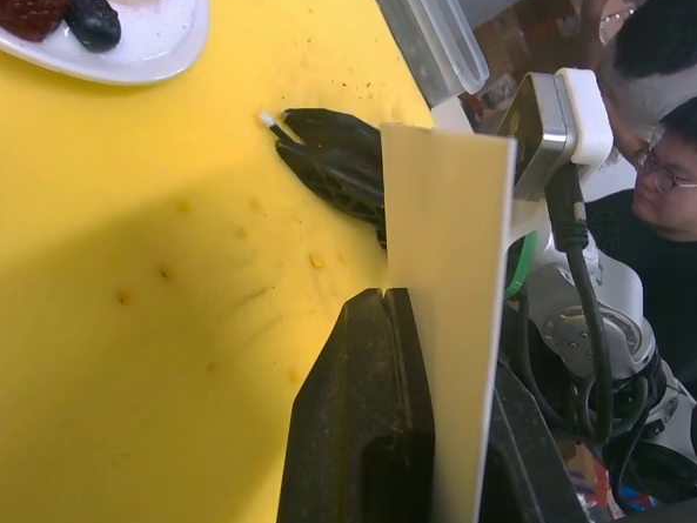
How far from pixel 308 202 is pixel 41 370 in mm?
125

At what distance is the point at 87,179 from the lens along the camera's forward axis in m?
0.120

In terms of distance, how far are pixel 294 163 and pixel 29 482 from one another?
14.4 centimetres

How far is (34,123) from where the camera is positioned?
11.3 cm

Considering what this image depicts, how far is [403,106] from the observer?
1.190 feet

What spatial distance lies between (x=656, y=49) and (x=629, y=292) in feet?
3.085

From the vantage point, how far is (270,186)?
185 mm

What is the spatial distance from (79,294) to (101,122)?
0.051 m

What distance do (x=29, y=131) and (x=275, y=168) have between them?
0.093 m

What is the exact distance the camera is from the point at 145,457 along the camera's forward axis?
4.22 inches

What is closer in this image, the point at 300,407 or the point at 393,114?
the point at 300,407

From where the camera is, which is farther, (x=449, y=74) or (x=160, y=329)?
(x=449, y=74)

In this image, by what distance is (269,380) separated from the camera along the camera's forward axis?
0.482ft

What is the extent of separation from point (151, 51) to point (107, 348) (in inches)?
3.57

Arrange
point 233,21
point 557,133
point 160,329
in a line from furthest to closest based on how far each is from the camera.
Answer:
point 233,21
point 557,133
point 160,329

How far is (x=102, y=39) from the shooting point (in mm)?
122

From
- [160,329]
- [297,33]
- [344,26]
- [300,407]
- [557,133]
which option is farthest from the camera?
[344,26]

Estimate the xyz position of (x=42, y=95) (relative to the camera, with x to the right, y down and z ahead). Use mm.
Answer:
(-76, -41, 118)

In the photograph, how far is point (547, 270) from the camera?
241 mm

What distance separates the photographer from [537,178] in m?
0.181

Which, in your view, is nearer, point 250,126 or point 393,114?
point 250,126

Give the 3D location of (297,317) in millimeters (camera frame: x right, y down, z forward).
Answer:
(-18, 20, 169)

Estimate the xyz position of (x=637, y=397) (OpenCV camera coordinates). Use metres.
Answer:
(0.168, 0.079, 0.264)
